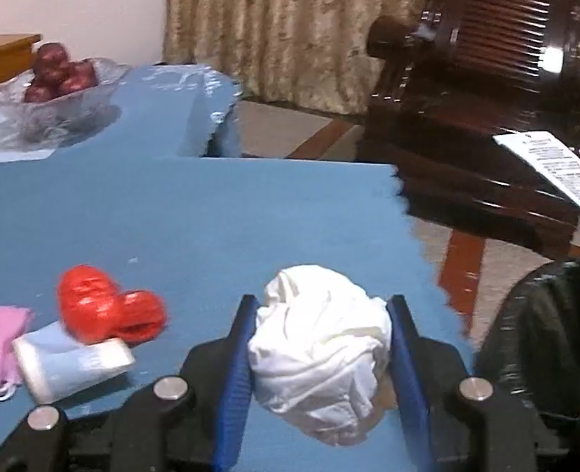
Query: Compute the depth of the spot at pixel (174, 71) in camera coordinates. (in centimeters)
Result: Looks like 98.4 centimeters.
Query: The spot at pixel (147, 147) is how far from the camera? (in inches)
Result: Around 24.4 inches.
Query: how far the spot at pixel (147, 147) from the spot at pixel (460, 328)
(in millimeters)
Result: I'd say 500 millimeters.
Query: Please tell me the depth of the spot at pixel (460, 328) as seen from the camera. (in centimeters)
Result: About 35.5 centimeters.
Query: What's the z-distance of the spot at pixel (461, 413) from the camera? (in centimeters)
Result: Depth: 6.9 centimeters.
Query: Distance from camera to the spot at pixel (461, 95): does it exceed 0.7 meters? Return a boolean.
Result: True
